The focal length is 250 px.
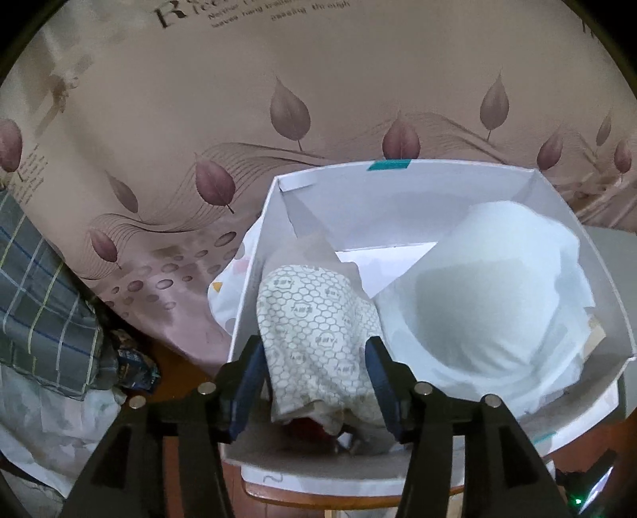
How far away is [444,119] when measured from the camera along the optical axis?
0.826 ft

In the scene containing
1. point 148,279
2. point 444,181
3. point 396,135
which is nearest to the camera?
point 444,181

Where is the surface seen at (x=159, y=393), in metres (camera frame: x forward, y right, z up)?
(0.698, -0.581, -0.444)

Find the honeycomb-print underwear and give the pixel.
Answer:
[319,331]

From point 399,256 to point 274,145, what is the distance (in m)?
0.229

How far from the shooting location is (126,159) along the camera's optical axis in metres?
0.253

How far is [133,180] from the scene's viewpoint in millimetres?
281

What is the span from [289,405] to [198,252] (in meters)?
0.383

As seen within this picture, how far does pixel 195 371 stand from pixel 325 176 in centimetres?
79.9

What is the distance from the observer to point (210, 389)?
75mm

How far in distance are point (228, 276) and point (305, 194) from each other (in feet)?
0.771

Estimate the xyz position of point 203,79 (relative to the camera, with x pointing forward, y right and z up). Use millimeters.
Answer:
(207, -138, 241)

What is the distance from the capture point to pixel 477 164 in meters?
0.183

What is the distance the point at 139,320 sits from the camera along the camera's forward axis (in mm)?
473

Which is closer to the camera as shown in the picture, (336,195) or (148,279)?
(336,195)

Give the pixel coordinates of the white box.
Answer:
(255, 279)

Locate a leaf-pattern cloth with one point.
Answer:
(279,100)

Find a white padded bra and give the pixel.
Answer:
(490,295)

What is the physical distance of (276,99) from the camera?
0.817 feet

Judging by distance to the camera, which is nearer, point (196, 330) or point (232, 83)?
point (232, 83)

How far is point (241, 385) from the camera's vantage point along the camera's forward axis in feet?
0.267
